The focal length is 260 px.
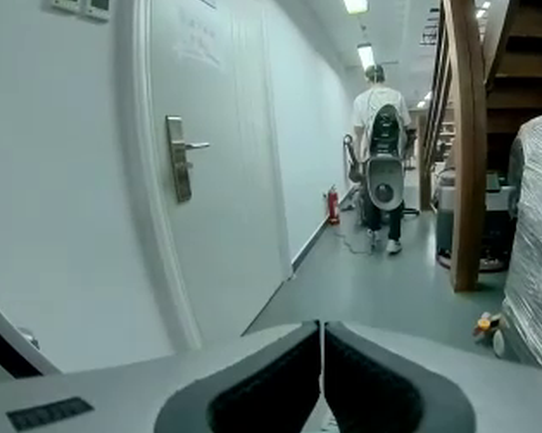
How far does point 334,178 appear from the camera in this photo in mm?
4023

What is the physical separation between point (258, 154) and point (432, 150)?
2.49 m

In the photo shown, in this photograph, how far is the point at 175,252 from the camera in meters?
1.16

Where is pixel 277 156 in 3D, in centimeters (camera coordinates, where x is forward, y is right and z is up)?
(206.2, 4.2, 48.4)

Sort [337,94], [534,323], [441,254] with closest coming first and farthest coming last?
[534,323] → [441,254] → [337,94]

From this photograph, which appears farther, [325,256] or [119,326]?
[325,256]

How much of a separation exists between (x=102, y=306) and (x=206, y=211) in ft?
2.24

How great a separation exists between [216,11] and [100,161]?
1.15 m

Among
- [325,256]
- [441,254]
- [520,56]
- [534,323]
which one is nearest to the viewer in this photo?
[534,323]

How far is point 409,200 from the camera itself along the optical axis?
402.4 centimetres

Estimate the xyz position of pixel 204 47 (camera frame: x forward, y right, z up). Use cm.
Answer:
(127.5, -39.7, 91.6)

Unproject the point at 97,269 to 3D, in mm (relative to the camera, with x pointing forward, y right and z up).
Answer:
(857, -609, -191)

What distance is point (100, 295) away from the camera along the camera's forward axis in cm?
86.2

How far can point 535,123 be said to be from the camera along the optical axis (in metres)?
0.67

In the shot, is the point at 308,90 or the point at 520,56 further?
the point at 308,90

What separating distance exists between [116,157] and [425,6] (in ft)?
12.56

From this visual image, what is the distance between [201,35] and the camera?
1.24m

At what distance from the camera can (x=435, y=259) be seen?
214.8cm

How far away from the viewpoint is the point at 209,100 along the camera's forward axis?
1362 millimetres

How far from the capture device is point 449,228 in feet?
6.15

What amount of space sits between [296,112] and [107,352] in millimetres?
2450

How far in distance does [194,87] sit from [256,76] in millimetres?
707
